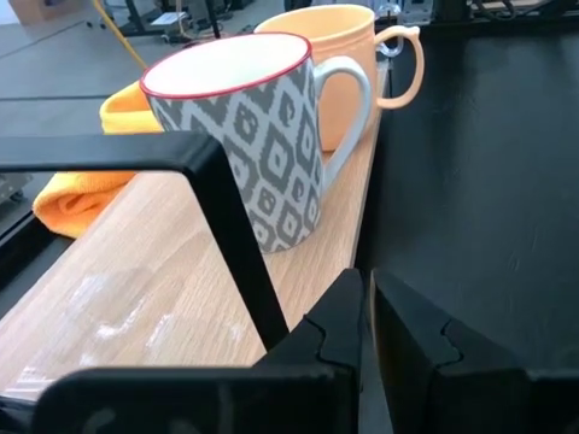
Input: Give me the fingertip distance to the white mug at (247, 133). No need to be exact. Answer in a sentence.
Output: Distance is 4 inches.
